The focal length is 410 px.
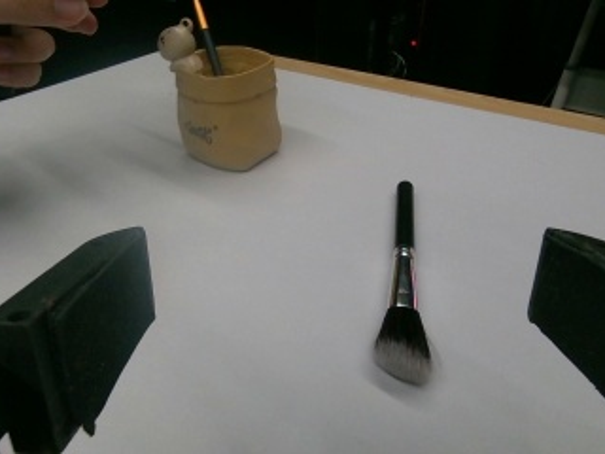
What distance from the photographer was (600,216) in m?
0.262

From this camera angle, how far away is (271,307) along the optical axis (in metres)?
0.215

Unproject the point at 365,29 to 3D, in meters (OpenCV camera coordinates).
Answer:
(0.244, -0.759, 1.571)

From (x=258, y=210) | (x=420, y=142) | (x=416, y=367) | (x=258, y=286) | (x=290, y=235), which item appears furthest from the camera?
(x=420, y=142)

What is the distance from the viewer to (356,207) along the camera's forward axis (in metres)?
0.282

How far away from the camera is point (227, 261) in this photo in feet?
0.801

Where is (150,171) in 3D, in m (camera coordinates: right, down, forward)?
(-0.124, -0.045, 0.334)

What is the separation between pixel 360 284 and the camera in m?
0.224

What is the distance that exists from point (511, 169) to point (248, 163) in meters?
0.202

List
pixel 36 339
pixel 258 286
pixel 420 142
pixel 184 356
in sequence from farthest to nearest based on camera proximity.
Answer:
pixel 420 142
pixel 258 286
pixel 184 356
pixel 36 339

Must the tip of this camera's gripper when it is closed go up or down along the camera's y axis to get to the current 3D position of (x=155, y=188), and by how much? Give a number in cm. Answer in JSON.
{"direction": "up", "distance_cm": 3.6}

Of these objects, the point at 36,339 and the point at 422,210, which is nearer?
the point at 36,339

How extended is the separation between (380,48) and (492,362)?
75.39 inches

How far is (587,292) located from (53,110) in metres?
0.514

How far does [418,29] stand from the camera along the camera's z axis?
189.1 cm

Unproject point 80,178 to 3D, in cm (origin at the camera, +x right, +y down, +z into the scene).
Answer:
(-17.9, -3.9, 33.0)

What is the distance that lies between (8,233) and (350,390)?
0.250 metres

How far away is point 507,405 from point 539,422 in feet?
0.040

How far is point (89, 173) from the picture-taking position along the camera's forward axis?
0.337 m

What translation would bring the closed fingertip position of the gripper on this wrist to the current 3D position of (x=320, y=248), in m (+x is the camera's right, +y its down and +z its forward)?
(0.002, 0.007, 0.137)

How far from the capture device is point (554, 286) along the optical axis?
87 mm

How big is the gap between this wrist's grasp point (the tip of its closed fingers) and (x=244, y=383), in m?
0.099

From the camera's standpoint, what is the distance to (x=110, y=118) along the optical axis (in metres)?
0.425

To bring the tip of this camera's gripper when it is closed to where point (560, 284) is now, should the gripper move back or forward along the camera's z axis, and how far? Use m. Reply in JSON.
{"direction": "back", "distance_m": 0.027}

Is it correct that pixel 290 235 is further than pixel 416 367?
Yes

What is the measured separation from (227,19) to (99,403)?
63.08 inches

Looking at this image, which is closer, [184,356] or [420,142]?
[184,356]
